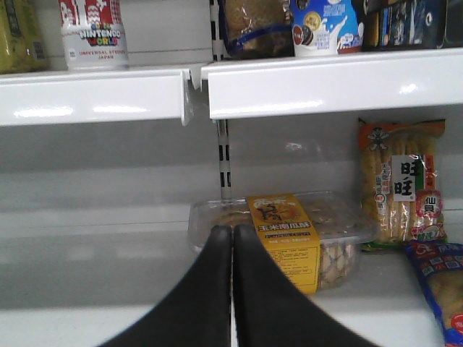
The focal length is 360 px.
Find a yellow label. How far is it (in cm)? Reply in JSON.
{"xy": [285, 229], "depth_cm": 44.7}
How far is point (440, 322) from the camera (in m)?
0.38
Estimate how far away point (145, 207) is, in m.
0.66
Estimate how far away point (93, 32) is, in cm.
29.2
